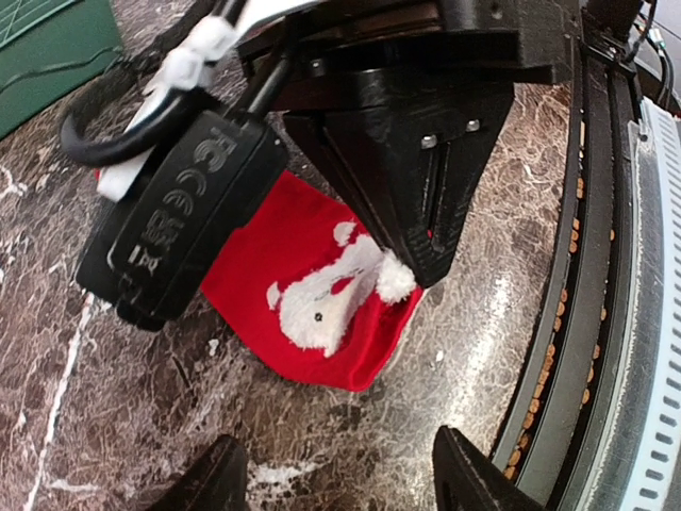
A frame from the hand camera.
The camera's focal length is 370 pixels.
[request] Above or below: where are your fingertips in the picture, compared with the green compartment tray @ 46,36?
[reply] The fingertips appear below the green compartment tray @ 46,36 in the picture.
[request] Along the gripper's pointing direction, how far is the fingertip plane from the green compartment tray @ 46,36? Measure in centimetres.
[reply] About 18.6cm.
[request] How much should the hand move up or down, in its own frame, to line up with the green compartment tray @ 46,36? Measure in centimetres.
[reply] Shift 16.7cm up.
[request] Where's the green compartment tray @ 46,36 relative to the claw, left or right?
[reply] Looks like left.
